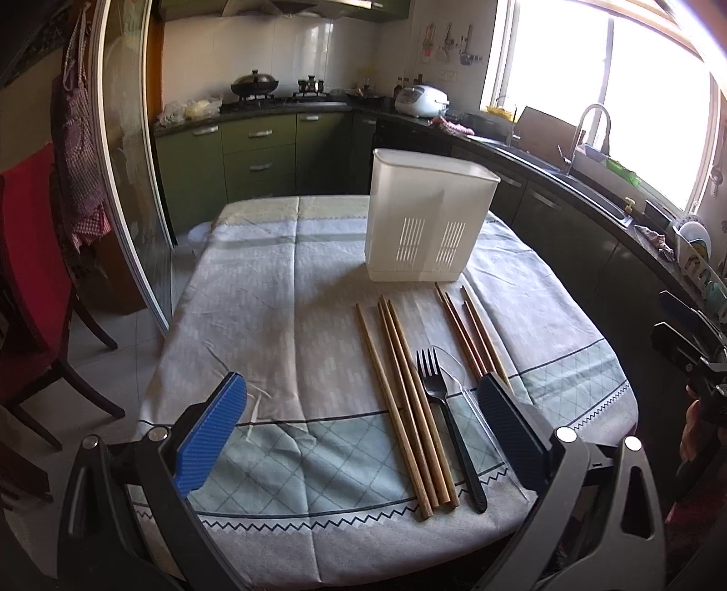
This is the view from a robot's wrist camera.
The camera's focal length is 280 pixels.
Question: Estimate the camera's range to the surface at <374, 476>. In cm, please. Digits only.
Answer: 18.9

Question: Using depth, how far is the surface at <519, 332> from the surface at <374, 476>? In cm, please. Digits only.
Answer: 25.2

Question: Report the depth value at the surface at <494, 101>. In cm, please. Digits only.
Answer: 128.1

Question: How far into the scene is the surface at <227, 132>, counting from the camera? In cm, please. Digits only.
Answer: 126.1

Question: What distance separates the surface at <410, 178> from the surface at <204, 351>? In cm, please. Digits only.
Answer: 27.4

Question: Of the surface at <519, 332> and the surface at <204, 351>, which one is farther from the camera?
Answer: surface at <519, 332>

